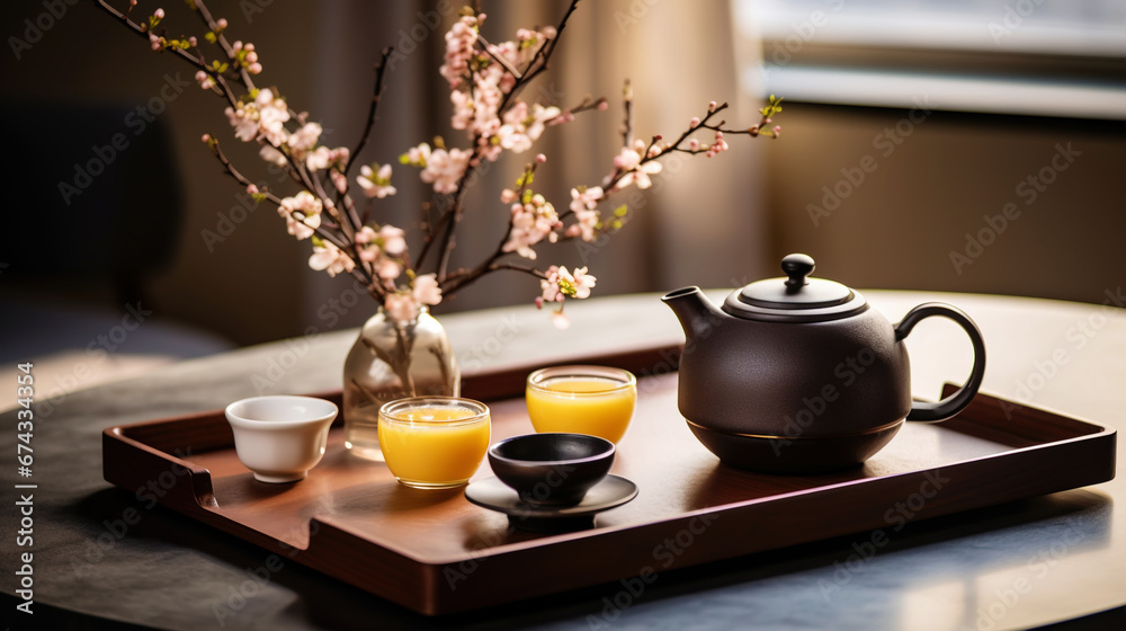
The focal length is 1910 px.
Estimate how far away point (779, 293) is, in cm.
112.6
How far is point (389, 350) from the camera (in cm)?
119.9
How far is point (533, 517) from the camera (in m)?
1.02
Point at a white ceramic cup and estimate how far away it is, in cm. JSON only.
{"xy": [280, 435], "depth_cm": 113.0}
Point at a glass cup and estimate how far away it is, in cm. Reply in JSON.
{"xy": [582, 400], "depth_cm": 120.6}
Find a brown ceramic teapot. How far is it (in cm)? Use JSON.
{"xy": [803, 372], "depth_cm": 109.4}
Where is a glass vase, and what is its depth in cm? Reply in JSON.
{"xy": [393, 373], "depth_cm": 119.9}
